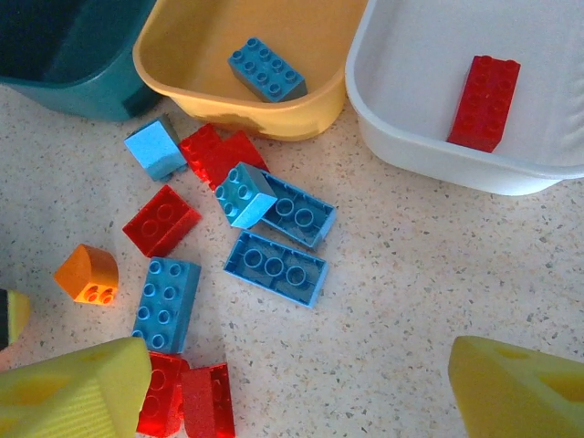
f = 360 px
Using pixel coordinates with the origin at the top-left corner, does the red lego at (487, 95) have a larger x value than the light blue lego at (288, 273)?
yes

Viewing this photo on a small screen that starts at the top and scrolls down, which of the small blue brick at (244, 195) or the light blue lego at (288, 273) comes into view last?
the light blue lego

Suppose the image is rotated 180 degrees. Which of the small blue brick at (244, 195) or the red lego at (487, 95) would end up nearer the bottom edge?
the red lego

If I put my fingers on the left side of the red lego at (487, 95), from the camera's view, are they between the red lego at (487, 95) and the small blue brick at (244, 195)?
yes

